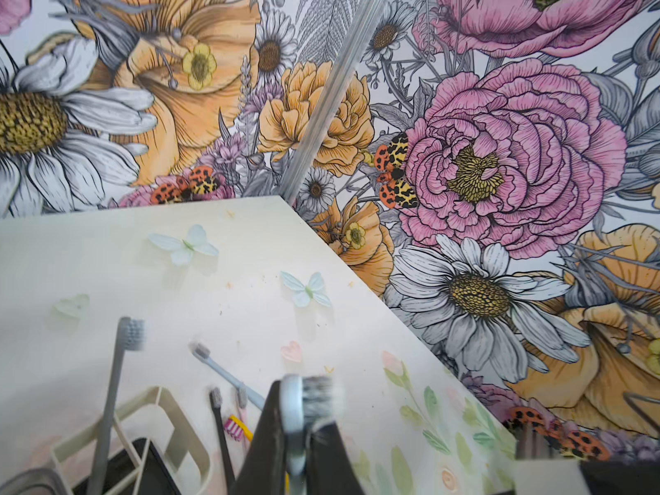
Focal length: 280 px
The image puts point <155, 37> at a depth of 35.7 cm.
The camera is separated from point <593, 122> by 46.8 cm.
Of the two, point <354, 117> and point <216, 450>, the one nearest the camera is point <216, 450>.
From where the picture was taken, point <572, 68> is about 46.7 cm away.
